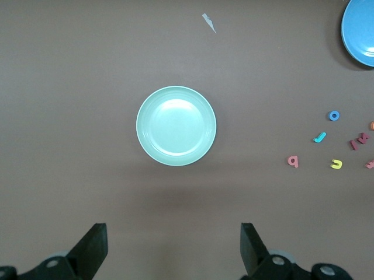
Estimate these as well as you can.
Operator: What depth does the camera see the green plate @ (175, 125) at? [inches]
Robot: The camera is 22.8 in from the green plate @ (175, 125).
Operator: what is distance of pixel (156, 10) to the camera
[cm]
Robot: Approximately 54.6 cm.
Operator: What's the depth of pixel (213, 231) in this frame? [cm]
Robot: It's 62.2 cm away.
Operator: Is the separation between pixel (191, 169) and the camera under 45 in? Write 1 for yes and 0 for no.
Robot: 1
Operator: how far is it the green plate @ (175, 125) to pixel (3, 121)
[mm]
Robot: Somewhere around 446 mm.
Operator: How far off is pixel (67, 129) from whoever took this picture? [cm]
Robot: Around 58.5 cm.
